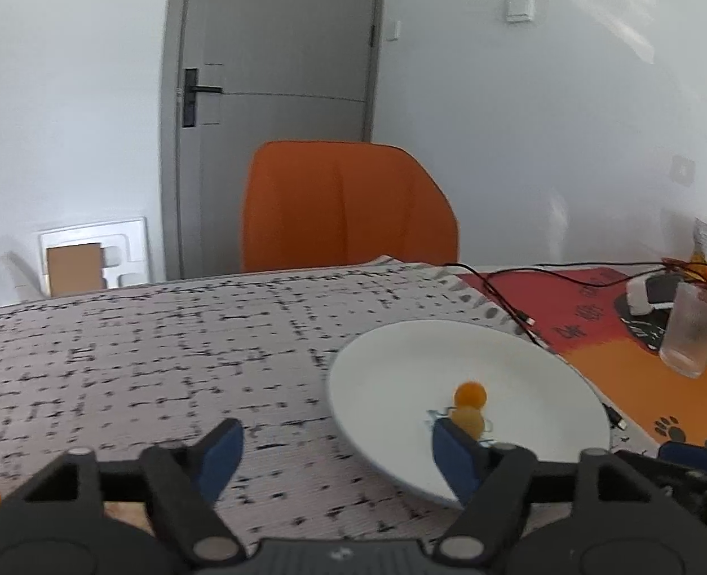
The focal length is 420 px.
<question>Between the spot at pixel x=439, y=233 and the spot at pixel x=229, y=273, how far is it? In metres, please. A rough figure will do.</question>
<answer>1.14 m</answer>
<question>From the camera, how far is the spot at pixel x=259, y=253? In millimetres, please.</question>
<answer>691 mm</answer>
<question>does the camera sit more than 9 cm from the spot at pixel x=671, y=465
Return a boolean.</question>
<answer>True</answer>
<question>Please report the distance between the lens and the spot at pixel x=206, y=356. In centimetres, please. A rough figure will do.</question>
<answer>35 cm</answer>
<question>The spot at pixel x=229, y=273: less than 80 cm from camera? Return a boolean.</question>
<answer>False</answer>
